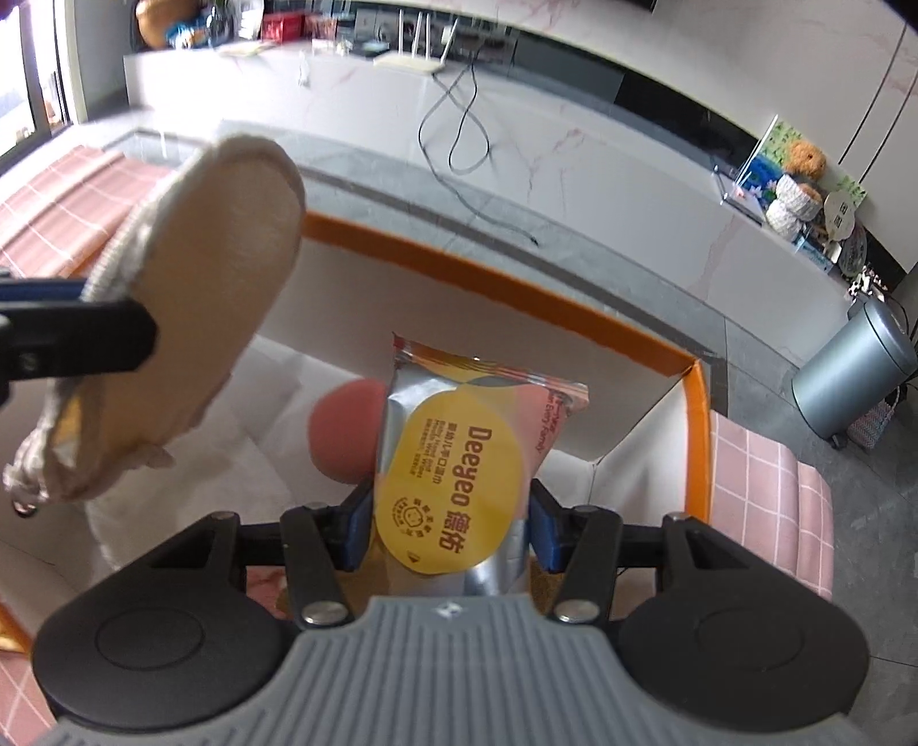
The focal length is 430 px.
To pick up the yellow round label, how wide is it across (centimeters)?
4.3 centimeters
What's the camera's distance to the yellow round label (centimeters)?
13.0 centimeters
